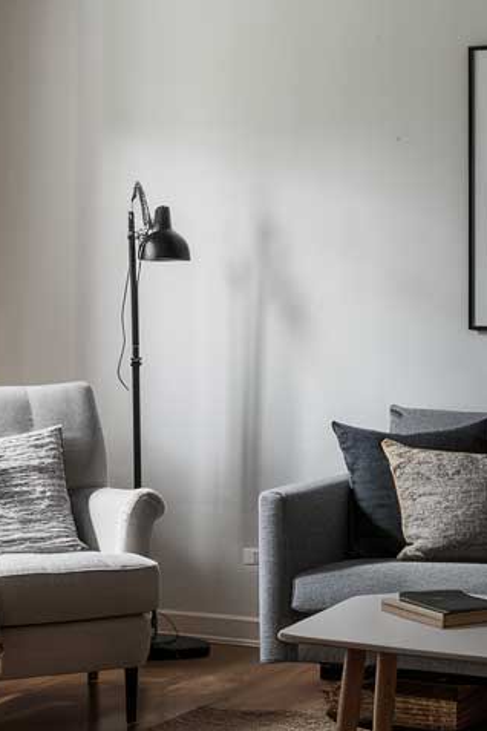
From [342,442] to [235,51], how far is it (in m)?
1.53

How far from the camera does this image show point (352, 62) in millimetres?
5942

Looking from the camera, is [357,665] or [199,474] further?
[199,474]

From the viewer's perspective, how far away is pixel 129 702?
16.1 ft

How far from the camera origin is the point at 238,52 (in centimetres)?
609

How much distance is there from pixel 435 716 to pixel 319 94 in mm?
2265

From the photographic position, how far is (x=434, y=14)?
19.1ft

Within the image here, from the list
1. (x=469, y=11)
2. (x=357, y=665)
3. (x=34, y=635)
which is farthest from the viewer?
(x=469, y=11)

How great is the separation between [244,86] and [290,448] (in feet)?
4.20

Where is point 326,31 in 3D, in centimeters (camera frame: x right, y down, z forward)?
(29, -115, 597)

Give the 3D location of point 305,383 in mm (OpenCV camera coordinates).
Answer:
(215, 63, 6037)

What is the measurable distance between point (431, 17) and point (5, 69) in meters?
1.64

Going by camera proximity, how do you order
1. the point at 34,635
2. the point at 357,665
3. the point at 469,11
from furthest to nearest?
the point at 469,11 > the point at 34,635 > the point at 357,665

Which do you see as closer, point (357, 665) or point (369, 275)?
point (357, 665)

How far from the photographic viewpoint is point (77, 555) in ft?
16.2

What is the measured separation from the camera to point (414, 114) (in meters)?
5.87

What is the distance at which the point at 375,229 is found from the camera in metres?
5.93

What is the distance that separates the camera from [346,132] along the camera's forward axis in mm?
5959

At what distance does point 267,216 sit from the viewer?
239 inches

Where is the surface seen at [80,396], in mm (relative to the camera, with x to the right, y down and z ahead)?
(-530, 99, 5614)

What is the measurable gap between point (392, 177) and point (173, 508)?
4.69ft

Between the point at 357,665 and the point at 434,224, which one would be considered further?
the point at 434,224

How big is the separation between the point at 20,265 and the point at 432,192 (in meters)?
1.61
